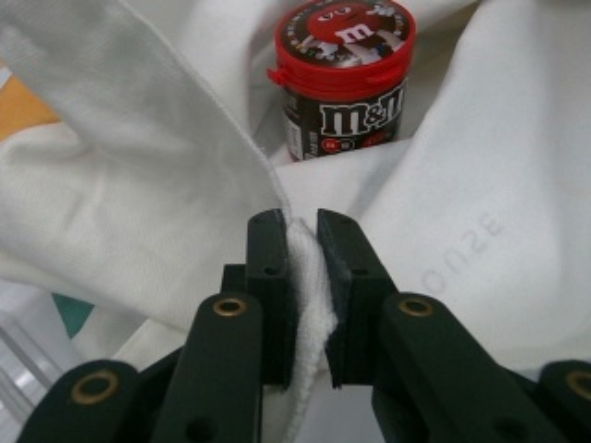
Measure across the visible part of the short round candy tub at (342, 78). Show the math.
Physical span: about 6.0 cm
Opposite edges: (272, 80), (405, 80)
Span in the image = 405 - 272 = 133 px
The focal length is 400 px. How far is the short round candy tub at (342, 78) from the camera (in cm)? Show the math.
Depth = focal length * physical span / span in the image = 400 * 6.0 / 133 = 18.0 cm
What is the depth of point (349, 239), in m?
0.091
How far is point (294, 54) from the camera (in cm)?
17.7
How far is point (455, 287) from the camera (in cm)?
15.3
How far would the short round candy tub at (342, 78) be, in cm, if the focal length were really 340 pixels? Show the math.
Depth = focal length * physical span / span in the image = 340 * 6.0 / 133 = 15.3 cm
